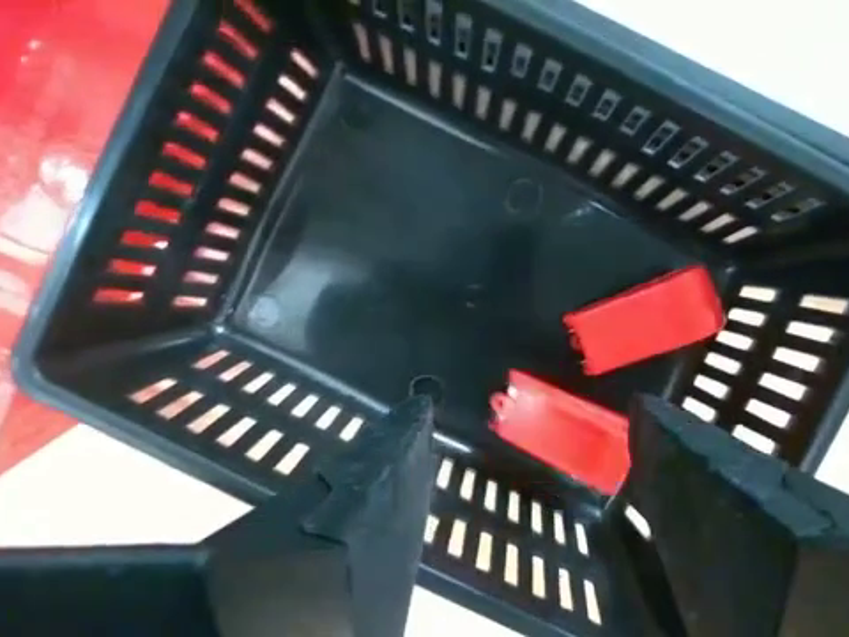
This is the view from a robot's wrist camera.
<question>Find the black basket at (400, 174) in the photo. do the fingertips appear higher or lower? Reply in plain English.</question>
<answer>The fingertips are lower in the photo.</answer>
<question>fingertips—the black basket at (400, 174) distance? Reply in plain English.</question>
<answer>My estimate: 8.6 centimeters.</answer>
